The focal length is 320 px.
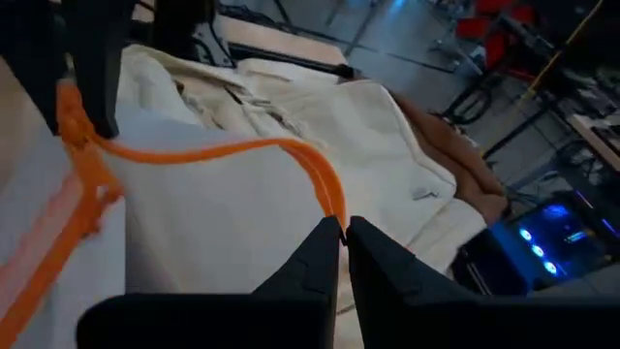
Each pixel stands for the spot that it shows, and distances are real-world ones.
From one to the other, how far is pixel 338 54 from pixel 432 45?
12.789 feet

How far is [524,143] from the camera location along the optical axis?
9.102ft

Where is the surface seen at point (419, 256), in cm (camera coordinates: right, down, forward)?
(12.5, 9.3, 36.3)

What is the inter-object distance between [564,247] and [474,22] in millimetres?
2546

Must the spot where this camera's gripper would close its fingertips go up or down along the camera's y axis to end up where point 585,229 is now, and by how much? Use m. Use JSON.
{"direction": "down", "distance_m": 0.333}

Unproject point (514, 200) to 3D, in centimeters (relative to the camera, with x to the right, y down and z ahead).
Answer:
(176.5, 20.9, 271.2)

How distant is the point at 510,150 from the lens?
2841mm

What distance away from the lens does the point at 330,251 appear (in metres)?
0.076

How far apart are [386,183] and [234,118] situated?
0.228m

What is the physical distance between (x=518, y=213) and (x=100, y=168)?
303.6 cm

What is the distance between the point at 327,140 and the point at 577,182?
277.0cm

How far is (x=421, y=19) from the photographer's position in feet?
14.189

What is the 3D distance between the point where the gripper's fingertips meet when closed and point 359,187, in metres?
0.332

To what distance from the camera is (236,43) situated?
561mm

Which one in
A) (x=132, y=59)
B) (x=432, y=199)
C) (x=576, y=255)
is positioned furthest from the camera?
(x=576, y=255)

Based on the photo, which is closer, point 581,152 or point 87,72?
point 87,72

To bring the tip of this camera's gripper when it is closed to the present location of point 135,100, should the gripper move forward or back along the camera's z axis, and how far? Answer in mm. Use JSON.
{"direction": "forward", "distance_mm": 172}

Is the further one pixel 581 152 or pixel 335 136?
pixel 581 152

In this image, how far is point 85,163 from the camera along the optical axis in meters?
0.117

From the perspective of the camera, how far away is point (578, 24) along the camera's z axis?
7.609 feet

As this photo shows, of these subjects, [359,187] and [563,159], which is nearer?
[359,187]

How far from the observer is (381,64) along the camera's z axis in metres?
3.137

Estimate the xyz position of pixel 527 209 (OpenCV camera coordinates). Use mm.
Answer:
(1673, 261, 2418)

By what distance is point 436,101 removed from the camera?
3189 millimetres

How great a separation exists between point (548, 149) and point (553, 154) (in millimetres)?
76

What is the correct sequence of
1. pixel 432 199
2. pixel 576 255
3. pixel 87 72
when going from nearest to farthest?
1. pixel 87 72
2. pixel 432 199
3. pixel 576 255

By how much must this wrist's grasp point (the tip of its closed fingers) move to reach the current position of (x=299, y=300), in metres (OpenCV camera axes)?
(-0.012, -0.005, -0.075)
